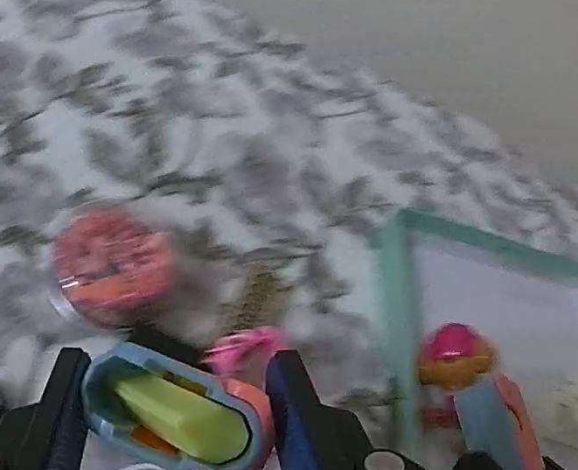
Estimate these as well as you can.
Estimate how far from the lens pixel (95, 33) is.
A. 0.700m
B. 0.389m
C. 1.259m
B
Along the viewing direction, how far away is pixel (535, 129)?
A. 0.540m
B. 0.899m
A
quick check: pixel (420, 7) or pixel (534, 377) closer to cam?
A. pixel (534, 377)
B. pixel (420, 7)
A
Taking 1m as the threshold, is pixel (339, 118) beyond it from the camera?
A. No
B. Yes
A
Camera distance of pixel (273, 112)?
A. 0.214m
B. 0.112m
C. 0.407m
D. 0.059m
C
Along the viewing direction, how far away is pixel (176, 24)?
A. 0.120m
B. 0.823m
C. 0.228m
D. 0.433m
D
